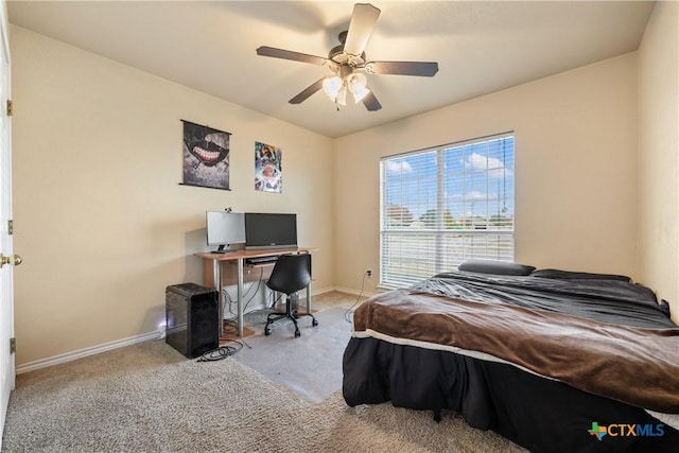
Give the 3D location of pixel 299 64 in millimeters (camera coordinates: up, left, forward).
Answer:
(1509, 370, 2576)

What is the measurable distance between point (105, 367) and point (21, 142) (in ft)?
6.11

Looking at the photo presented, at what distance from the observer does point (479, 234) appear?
3342mm

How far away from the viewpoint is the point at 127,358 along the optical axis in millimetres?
2365

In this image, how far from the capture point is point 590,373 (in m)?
1.06

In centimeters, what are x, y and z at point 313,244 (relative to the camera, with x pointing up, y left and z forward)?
(-29, 42, 446)

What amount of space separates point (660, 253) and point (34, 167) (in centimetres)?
462

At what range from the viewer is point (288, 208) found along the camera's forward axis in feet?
13.5

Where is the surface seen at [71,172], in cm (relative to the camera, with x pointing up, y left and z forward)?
(46, 227, 235)

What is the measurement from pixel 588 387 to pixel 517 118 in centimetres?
285

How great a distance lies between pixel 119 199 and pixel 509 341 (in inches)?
127

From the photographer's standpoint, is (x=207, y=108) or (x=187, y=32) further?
(x=207, y=108)

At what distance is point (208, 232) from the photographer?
2967 millimetres

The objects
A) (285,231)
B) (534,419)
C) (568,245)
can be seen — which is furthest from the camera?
(285,231)

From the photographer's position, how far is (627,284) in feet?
6.77

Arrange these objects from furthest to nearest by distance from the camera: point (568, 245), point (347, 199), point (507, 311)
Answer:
1. point (347, 199)
2. point (568, 245)
3. point (507, 311)

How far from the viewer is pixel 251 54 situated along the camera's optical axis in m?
2.45

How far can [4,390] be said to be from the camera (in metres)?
1.62

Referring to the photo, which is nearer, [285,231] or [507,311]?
[507,311]

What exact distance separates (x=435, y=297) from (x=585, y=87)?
262 centimetres

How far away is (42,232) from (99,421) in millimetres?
1583

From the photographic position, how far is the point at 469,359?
4.59ft
